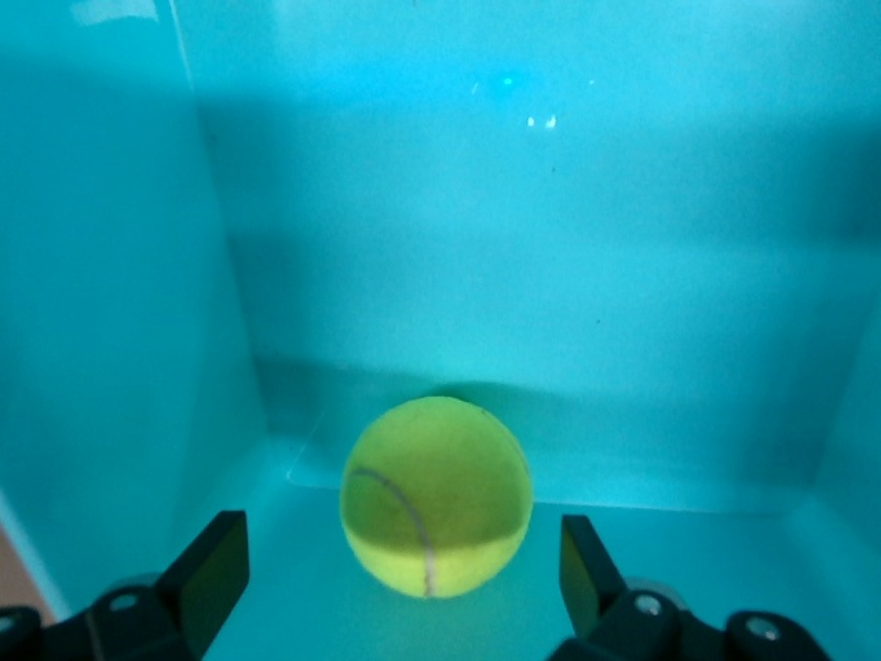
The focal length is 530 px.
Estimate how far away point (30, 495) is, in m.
0.123
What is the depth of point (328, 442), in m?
0.227
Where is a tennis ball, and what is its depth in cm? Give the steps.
Location: (435, 499)
Edges: (391, 587), (480, 409)
Span in the image = √((480 - 391)² + (587 - 409)²) = 199 px
Actual span ≈ 6.4 cm
Depth = focal length · actual span / span in the image = 530 · 6.4 / 199 = 17.0 cm
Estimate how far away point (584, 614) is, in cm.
12.2
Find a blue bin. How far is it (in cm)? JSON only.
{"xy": [292, 219], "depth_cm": 18.3}
